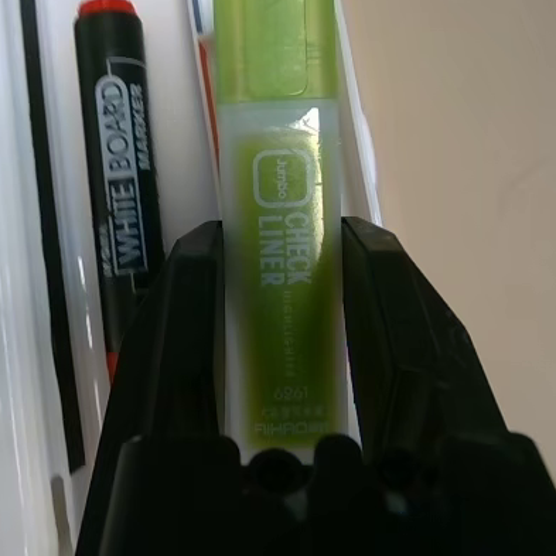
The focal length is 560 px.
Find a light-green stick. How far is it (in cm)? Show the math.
Pixel: (273, 146)
Edges: (222, 200), (339, 195)
Apparent span = √((339 − 222)² + (200 − 195)²) = 117 px
Actual span ≈ 2.4 cm
Distance from the camera = focal length × actual span ÷ apparent span = 560 × 2.4 ÷ 117 = 11.5 cm
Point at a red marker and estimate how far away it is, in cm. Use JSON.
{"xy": [120, 181], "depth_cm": 13.6}
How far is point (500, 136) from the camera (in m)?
0.14
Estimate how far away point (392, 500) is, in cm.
5.9
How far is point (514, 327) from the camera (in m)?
0.14
